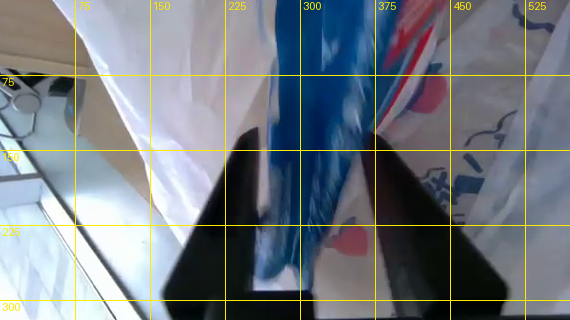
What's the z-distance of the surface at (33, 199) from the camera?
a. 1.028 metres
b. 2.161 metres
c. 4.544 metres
b. 2.161 metres
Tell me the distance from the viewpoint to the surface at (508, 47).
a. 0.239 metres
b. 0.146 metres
b. 0.146 metres
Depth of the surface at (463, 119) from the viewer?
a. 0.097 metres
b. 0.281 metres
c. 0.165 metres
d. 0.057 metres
c. 0.165 metres
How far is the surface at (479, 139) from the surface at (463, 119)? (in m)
0.015 metres
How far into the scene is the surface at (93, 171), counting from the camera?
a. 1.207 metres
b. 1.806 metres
b. 1.806 metres
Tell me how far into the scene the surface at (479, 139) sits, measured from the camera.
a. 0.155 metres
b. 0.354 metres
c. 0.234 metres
a. 0.155 metres
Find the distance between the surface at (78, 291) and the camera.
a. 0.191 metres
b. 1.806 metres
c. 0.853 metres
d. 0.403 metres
b. 1.806 metres
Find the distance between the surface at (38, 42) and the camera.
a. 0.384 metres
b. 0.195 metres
a. 0.384 metres
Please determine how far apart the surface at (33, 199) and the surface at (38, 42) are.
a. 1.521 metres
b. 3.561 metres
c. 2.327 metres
c. 2.327 metres
